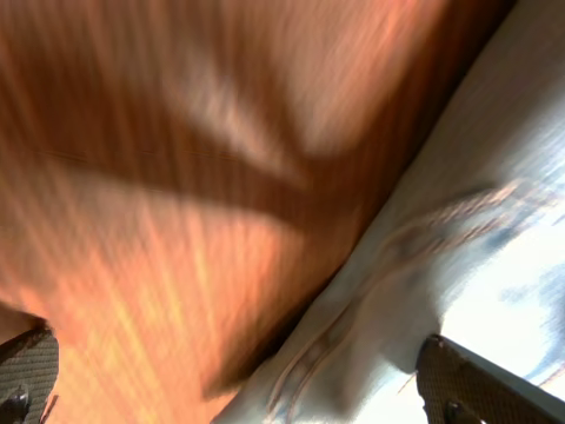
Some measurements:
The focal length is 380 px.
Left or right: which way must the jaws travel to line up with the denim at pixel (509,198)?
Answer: right
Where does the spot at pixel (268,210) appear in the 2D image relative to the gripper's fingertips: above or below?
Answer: above
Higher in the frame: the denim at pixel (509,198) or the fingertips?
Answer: the denim at pixel (509,198)
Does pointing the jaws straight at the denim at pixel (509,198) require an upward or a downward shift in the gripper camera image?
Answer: up
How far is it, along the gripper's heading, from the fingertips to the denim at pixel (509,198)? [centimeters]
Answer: 1.2 cm
